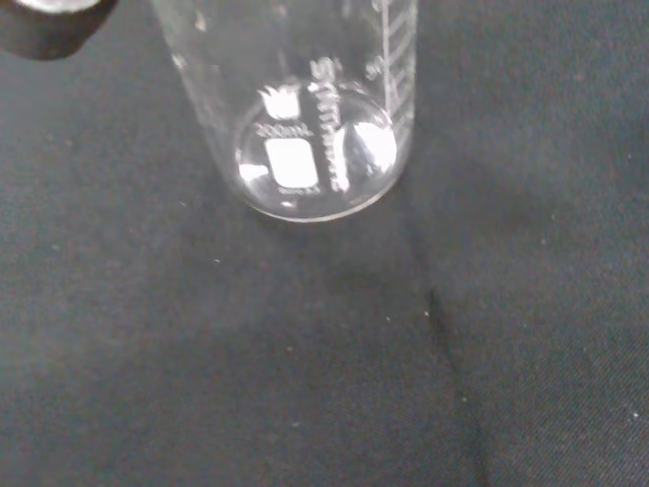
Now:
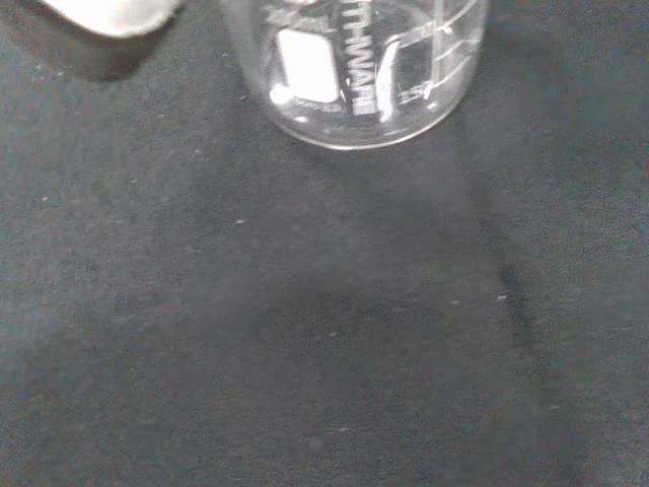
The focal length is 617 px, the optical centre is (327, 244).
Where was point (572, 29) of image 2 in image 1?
[484, 98]
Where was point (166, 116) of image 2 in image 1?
[154, 178]
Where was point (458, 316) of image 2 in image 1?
[389, 330]
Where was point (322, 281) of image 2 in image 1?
[280, 307]
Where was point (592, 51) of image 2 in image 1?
[500, 115]
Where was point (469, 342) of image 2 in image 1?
[397, 351]
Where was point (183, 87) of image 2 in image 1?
[168, 155]
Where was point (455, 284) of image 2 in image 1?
[387, 305]
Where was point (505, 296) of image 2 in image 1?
[428, 312]
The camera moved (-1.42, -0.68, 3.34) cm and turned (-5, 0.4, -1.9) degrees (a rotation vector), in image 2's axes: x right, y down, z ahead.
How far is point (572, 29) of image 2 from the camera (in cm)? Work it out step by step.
In image 1: (484, 98)
Lens distortion: small
Without the rotation = (484, 98) rotated by (5, -0.4, 1.9) degrees = (489, 46)
Parallax in x = 489 - 572 = -83 px
Pixels from centre = 489 - 327 = 162 px
Depth = (focal length * move right - pixels from centre * move ahead) / parallax = (617 * (-1.42) - 162 * 3.34) / (-83) = (-876.14 - 541.08) / (-83) = -1417.22 / (-83) = 17.1 cm
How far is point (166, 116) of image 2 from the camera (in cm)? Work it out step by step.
In image 1: (154, 178)
Lens distortion: small
Without the rotation = (154, 178) rotated by (5, -0.4, 1.9) degrees = (150, 117)
Parallax in x = 150 - 166 = -16 px
Pixels from centre = 150 - 327 = -177 px
Depth = (focal length * move right - pixels from centre * move ahead) / parallax = (617 * (-1.42) - (-177) * 3.34) / (-16) = (-876.14 - (-591.18)) / (-16) = -284.96 / (-16) = 17.8 cm
